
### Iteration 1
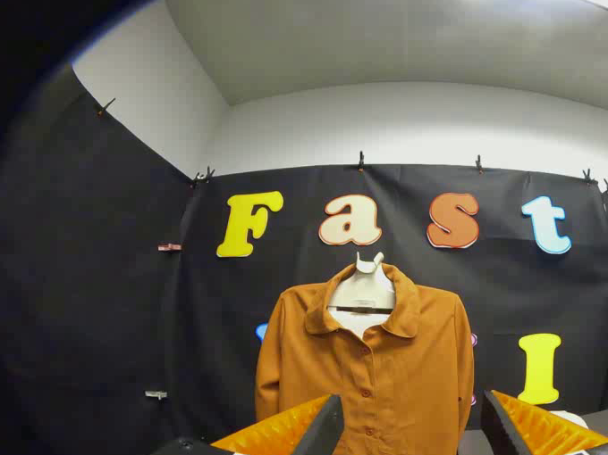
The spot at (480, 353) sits 0.738 m from the camera.
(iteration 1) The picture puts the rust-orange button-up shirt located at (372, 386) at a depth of 0.452 m.

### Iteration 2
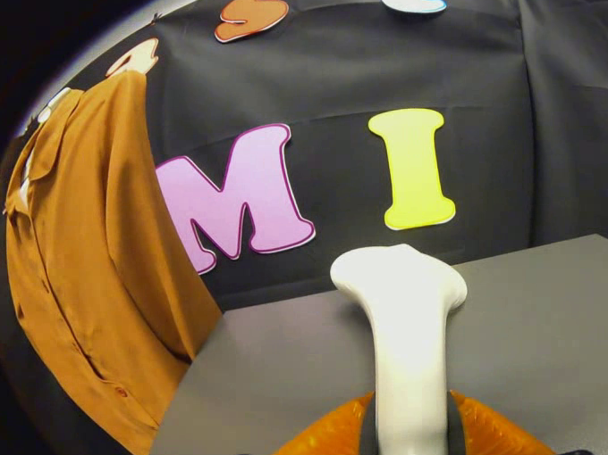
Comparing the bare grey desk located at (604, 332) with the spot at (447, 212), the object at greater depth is the spot at (447, 212).
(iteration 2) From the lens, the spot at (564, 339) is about 0.128 m away.
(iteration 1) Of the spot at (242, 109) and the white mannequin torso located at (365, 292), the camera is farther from the spot at (242, 109).
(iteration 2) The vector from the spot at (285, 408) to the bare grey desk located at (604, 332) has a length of 0.252 m.
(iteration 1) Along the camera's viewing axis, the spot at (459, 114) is 1.630 m out.
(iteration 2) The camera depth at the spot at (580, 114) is 0.392 m.
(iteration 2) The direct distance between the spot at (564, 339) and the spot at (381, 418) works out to 0.156 m.
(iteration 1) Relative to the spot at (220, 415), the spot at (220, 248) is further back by 0.307 m.
